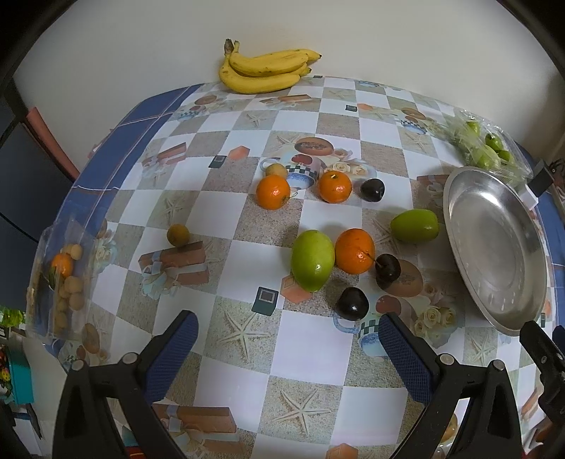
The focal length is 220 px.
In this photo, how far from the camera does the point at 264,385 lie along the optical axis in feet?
0.55

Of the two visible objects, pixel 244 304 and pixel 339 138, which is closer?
pixel 244 304

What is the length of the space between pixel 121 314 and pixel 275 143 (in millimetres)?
309

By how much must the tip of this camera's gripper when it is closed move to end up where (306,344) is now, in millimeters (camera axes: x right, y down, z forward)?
(18, 51, 49)

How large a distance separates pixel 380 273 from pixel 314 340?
0.280 ft

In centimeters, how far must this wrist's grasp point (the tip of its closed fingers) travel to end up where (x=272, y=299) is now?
7.0

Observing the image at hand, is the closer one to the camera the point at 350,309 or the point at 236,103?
the point at 350,309

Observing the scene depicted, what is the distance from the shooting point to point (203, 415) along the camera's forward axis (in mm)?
153

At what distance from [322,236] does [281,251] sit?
0.164ft

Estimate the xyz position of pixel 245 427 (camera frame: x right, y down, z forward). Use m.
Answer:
(-0.038, 0.167, 0.148)

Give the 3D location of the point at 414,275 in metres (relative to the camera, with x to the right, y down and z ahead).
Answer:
(0.133, 0.029, 0.196)

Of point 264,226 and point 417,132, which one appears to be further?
point 417,132

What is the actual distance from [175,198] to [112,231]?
0.12 meters

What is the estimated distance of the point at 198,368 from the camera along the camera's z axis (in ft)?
0.57

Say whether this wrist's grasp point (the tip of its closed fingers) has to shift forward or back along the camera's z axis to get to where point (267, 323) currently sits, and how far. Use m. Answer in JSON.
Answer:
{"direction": "forward", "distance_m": 0.059}

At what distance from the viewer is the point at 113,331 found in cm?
19.1

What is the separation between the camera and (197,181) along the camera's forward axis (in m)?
0.27

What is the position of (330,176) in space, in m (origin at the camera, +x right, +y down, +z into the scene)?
(0.046, -0.076, 0.218)

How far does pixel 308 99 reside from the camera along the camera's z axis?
334 mm

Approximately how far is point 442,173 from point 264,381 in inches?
13.78

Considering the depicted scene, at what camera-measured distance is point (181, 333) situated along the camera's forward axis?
87 mm

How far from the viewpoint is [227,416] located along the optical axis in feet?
0.50

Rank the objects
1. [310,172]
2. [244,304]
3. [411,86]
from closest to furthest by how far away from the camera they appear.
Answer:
[244,304] → [310,172] → [411,86]

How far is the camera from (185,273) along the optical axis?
0.707 feet

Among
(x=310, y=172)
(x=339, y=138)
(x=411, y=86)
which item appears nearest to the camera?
(x=310, y=172)

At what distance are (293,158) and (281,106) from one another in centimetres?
14.5

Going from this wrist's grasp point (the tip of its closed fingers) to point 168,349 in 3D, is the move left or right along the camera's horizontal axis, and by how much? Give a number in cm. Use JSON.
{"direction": "left", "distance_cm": 4.9}
